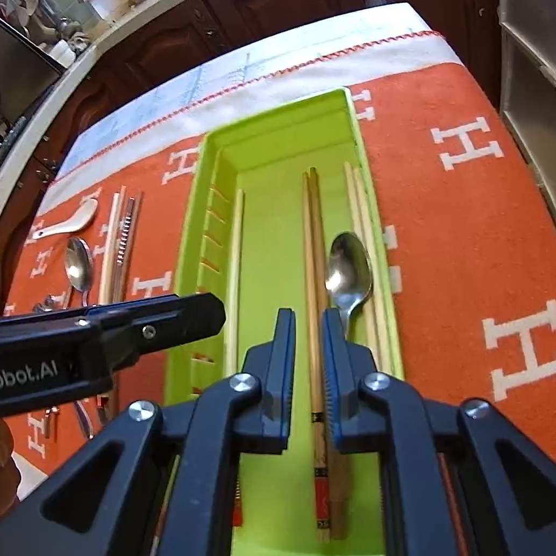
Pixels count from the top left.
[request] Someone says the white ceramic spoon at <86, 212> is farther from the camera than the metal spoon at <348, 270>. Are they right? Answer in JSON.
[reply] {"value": "yes"}
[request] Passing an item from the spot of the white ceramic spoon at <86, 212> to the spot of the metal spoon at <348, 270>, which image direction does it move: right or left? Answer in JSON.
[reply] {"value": "right"}
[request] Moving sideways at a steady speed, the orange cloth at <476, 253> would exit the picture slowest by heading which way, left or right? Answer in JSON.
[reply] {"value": "left"}
